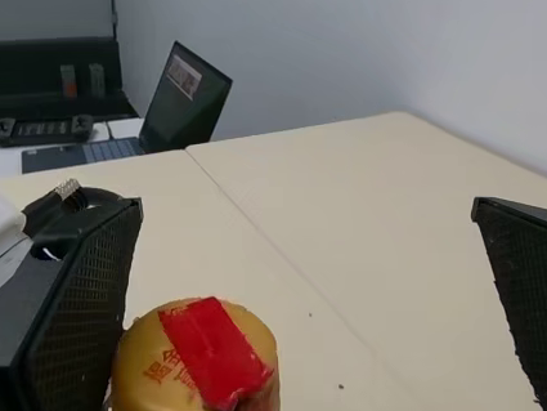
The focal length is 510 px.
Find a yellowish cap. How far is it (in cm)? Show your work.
Pixel: (191, 383)
Edges: (111, 385), (279, 385)
Apparent span = 279 − 111 = 168 px
Real span ≈ 2.8 cm
Distance from the camera = focal length × real span / apparent span = 510 × 2.8 / 168 = 8.5 cm
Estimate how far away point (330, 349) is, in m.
0.374
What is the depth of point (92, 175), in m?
0.627
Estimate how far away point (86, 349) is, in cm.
7.4
